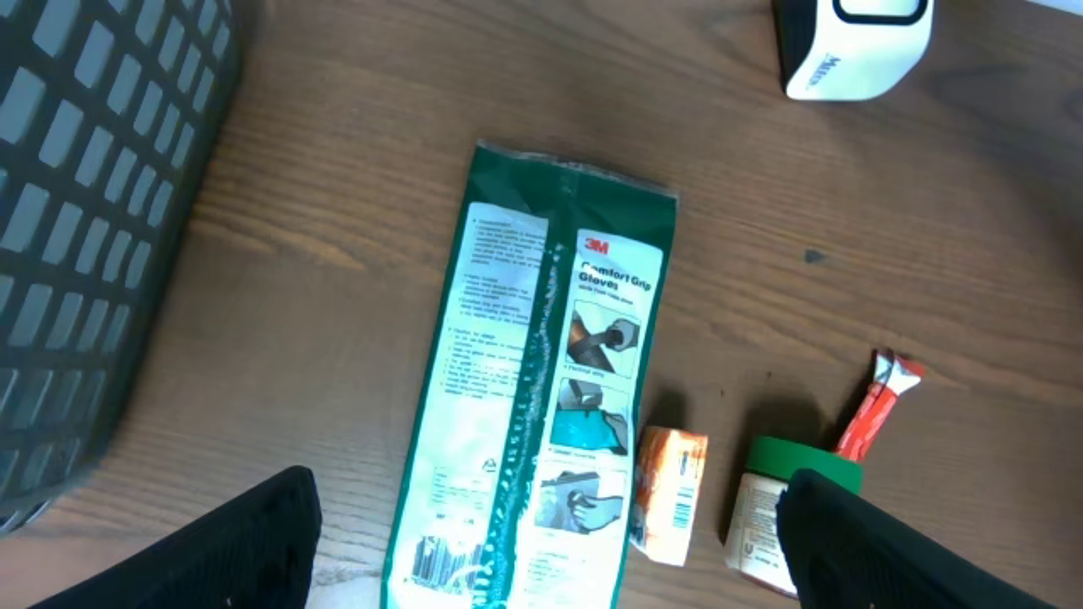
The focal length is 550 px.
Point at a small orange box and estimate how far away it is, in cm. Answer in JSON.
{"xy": [670, 449], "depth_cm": 32.3}
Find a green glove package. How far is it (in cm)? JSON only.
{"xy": [510, 530], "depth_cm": 31.1}
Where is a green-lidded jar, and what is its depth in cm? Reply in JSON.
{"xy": [780, 457], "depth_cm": 34.7}
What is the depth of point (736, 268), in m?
0.401
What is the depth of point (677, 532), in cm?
31.5
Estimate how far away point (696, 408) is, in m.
0.381
